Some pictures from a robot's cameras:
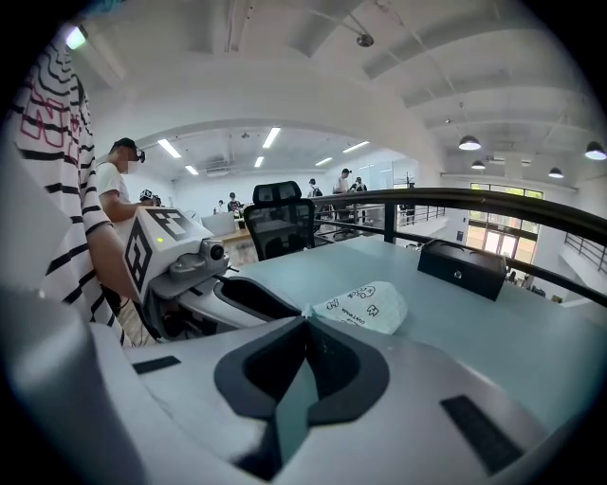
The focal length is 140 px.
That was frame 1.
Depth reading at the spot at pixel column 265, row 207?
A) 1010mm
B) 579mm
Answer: A)
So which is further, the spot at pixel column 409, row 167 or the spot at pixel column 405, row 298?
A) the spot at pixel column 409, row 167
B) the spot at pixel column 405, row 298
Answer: A)
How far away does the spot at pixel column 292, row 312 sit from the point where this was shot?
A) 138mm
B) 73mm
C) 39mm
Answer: A)
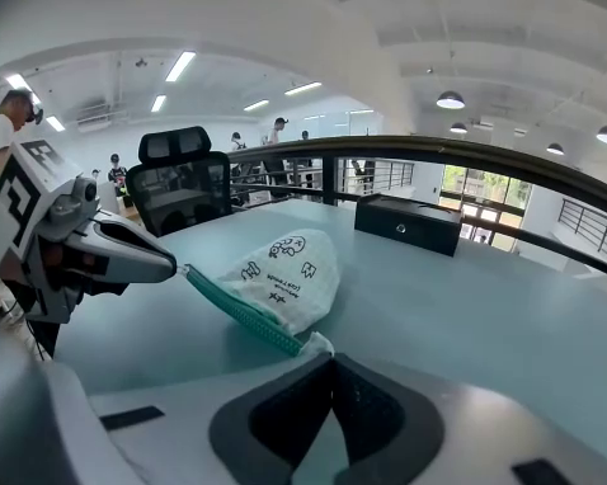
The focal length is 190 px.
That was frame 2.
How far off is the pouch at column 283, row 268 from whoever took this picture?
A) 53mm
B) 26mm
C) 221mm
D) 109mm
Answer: C)
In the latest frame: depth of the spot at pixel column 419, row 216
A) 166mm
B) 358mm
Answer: B)
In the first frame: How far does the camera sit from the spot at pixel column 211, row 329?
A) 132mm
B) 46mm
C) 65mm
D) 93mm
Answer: D)
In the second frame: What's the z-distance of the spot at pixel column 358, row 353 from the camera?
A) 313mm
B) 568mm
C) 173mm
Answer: C)
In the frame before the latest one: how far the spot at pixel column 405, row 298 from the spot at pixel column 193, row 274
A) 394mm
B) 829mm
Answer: A)
